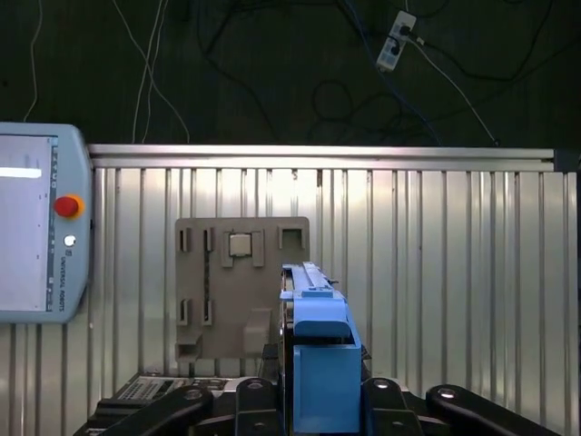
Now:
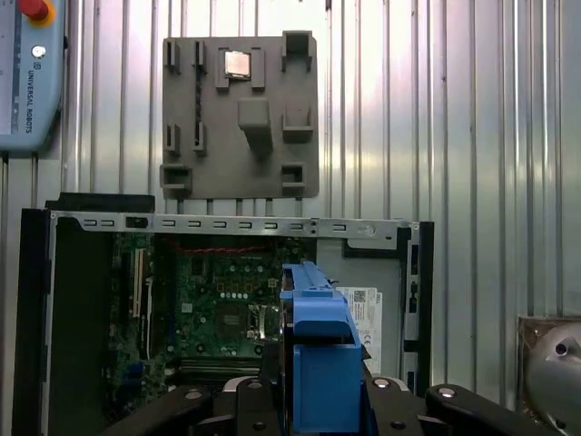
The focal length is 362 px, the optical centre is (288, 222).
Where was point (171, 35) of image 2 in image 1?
[182, 217]
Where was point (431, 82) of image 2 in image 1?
[409, 251]
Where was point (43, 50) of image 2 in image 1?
[73, 239]
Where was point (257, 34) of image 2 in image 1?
[257, 215]
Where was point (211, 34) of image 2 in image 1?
[217, 215]
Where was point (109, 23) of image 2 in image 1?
[127, 203]
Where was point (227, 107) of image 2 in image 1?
[231, 281]
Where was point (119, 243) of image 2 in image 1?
hidden
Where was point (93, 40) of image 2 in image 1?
[114, 219]
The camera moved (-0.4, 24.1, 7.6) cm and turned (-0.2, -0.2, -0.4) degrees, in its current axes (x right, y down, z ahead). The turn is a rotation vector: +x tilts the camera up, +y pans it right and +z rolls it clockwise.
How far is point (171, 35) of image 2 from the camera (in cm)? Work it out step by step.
Match in image 1: (182, 217)
Lens distortion: small
Corrected for the turn = (182, 217) rotated by (0.2, 0.2, 0.4) degrees = (183, 215)
Disparity in y = 215 − 35 = 180 px
Pixels from centre = 215 − 222 = -7 px
Depth = (focal length × move down − pixels from centre × move ahead) ÷ disparity = (362 × 24.1 − (-7) × 7.6) ÷ 180 = (8724.2 − (-53.2)) ÷ 180 = 8777.4 ÷ 180 = 48.8 cm
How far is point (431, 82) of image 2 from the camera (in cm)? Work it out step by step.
Match in image 1: (409, 251)
Lens distortion: small
Corrected for the turn = (409, 251) rotated by (0.2, 0.2, 0.4) degrees = (410, 251)
Disparity in y = 251 − 82 = 169 px
Pixels from centre = 251 − 222 = 29 px
Depth = (focal length × move down − pixels from centre × move ahead) ÷ disparity = (362 × 24.1 − 29 × 7.6) ÷ 169 = (8724.2 − 220.4) ÷ 169 = 8503.8 ÷ 169 = 50.3 cm
